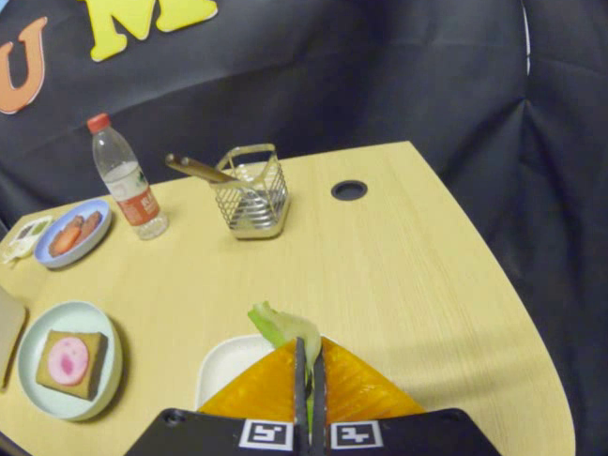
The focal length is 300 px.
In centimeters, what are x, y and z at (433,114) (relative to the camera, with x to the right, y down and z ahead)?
(32.4, -32.3, 65.4)

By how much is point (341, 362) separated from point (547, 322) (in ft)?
2.780

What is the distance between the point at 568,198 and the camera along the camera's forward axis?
48.8 centimetres

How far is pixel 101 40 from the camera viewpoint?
48.5 cm

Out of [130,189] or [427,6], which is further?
[427,6]

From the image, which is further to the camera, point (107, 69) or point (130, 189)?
point (107, 69)

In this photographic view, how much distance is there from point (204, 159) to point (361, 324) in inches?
24.62

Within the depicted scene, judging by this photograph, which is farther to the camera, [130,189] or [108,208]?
[108,208]

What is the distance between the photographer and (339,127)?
690 millimetres

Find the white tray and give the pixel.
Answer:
[230,364]

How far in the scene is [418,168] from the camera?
0.486 meters

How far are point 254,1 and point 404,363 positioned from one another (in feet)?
2.513

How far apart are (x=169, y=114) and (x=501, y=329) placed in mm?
785

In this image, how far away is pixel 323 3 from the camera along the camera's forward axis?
0.475 meters

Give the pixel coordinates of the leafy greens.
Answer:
[282, 326]

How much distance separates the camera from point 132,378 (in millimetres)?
242

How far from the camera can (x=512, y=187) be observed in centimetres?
70.4

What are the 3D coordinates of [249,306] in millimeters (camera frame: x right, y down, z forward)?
(-60, 98, 316)

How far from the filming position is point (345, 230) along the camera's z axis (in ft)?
1.300

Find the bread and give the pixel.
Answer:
[71,362]
